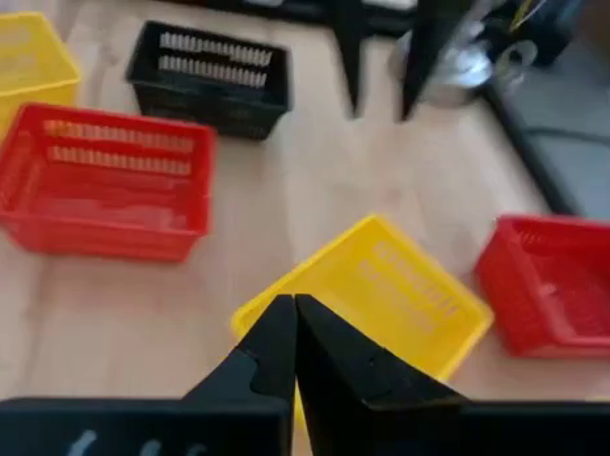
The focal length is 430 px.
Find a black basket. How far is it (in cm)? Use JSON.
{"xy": [210, 79], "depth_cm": 46.7}
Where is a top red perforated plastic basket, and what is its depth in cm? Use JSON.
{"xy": [99, 181], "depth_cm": 36.7}
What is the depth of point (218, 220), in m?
0.369
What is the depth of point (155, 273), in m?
0.327
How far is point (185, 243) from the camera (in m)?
0.301
